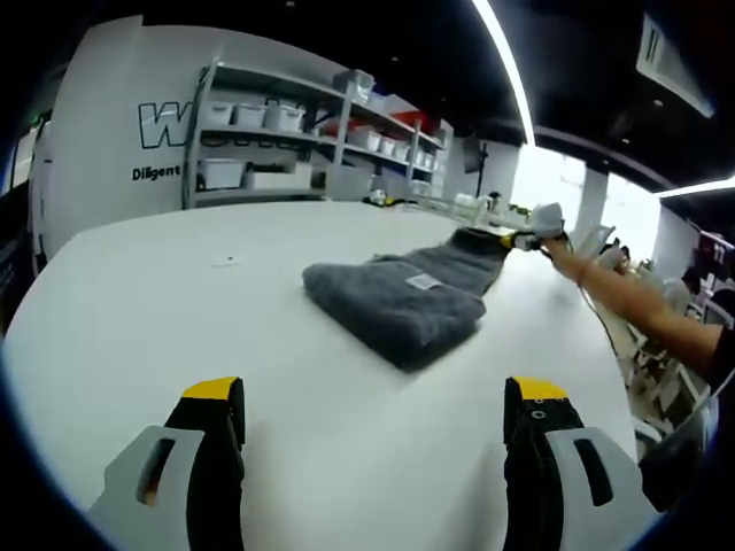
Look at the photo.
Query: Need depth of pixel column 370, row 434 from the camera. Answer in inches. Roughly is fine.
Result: That's 5 in.
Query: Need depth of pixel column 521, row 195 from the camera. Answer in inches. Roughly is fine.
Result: That's 186 in.
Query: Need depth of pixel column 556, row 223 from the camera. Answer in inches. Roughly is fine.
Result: That's 16 in.
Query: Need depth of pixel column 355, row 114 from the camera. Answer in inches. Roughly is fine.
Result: That's 107 in.
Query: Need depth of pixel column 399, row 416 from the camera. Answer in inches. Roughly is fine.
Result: That's 6 in.
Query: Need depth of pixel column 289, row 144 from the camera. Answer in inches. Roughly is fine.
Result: That's 98 in.
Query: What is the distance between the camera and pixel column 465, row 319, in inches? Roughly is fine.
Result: Somewhere near 10 in.
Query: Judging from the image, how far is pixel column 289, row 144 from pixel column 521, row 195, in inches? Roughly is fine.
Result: Best guess: 198 in.
